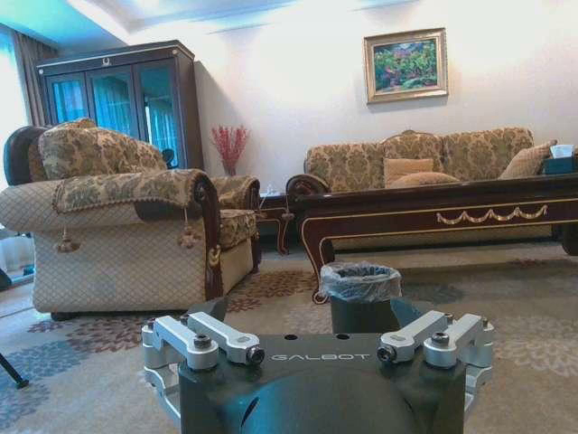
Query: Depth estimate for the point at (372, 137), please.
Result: 3723 millimetres or so.
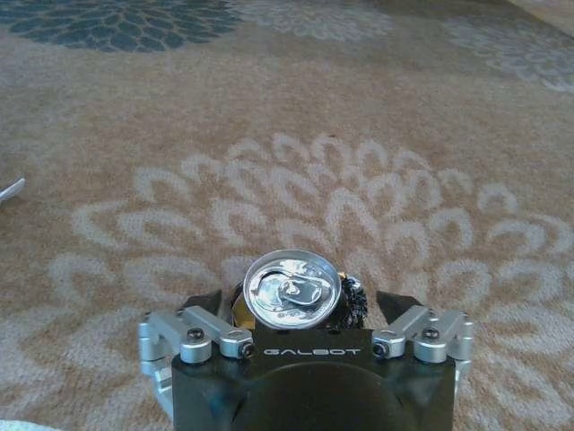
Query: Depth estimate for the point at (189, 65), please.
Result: 453 millimetres or so.
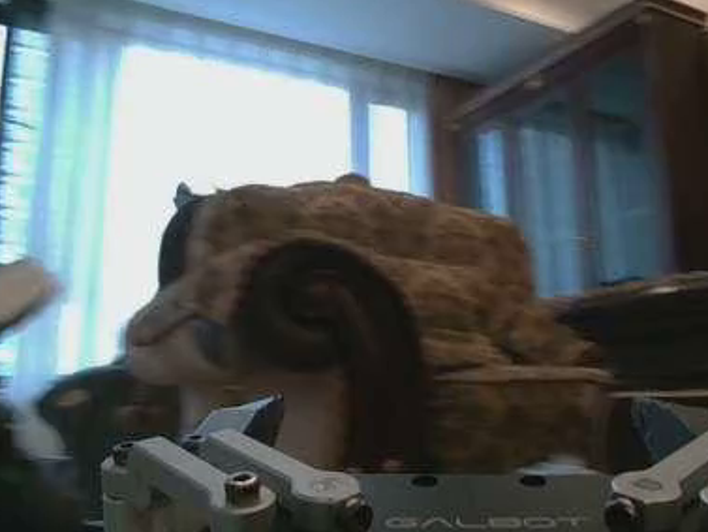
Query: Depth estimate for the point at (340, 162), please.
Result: 4196 millimetres or so.
